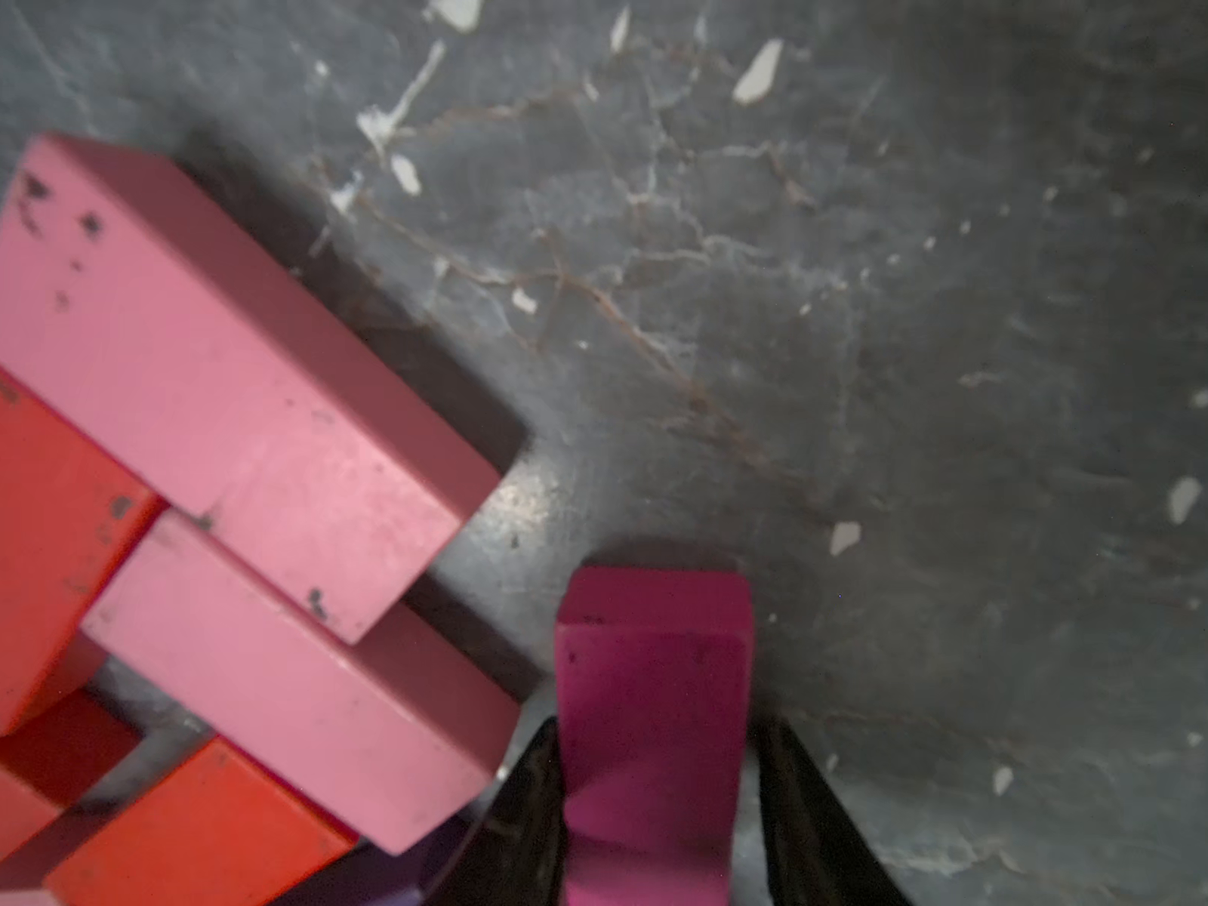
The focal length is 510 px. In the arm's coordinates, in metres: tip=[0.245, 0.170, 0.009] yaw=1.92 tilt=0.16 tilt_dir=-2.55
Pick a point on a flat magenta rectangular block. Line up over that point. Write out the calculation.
Flat magenta rectangular block: pixel (654, 676)
Where the gripper would land: (674, 744)
Error right in the image ≈ -0.002 m
Error up in the image ≈ 0.025 m
Image right, in the arm's axes = (cos(yaw), sin(yaw)) = (cos(1.92), sin(1.92)) = (-0.342, 0.940)
Image up, in the arm's axes = (-sin(yaw), cos(yaw)) = (-0.940, -0.342)
Move = error right × image right + error up × image up = -0.002 × (-0.342, 0.940) + 0.025 × (-0.940, -0.342) = (-0.023, -0.010) m
New position = tip + move = (0.245, 0.170) + (-0.023, -0.010) = (0.222, 0.160) m
Length of the move = √((-0.023)² + (-0.010)²) = 0.025 m
Lined up to begin with (within 0.02 m)? 0.025 ≥ 0.02, so no
